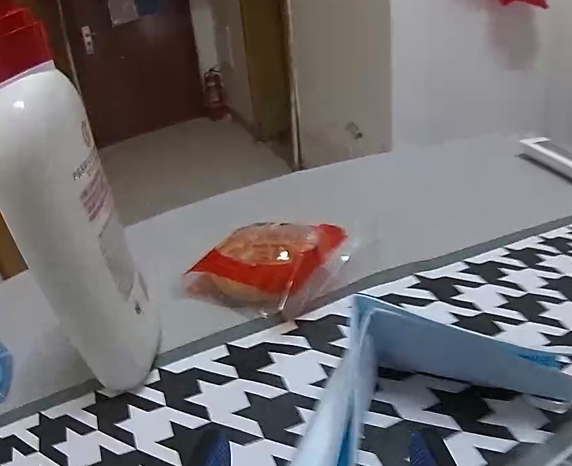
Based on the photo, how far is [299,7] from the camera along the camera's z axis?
1.592 metres

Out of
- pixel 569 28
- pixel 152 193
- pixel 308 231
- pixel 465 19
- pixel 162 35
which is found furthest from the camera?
pixel 162 35

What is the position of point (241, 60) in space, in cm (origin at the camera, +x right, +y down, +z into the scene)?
(-31.8, -120.5, 266.3)

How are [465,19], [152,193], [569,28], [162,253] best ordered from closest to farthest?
[162,253] < [465,19] < [569,28] < [152,193]

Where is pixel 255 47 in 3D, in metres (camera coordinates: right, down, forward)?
(-0.204, -1.192, 2.425)

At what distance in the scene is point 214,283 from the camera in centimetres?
22.3

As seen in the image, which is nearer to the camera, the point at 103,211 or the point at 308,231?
the point at 103,211

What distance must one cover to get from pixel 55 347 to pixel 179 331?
8.3cm

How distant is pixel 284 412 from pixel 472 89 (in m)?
1.377

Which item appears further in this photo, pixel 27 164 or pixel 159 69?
pixel 159 69

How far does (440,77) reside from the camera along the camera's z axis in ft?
3.893

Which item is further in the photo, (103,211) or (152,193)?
(152,193)

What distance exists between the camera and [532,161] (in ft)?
1.179

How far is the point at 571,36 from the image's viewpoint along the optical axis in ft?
4.076

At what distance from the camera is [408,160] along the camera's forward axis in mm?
362

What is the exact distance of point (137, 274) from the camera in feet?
0.636

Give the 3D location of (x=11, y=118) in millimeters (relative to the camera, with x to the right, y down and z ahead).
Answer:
(-94, -46, 117)

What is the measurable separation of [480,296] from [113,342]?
186 mm

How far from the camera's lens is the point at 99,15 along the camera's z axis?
112.20 inches

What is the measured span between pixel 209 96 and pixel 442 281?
346.2 cm

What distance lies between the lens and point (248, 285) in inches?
8.20

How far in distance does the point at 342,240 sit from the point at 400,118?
1113 millimetres

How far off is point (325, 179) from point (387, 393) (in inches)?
8.32
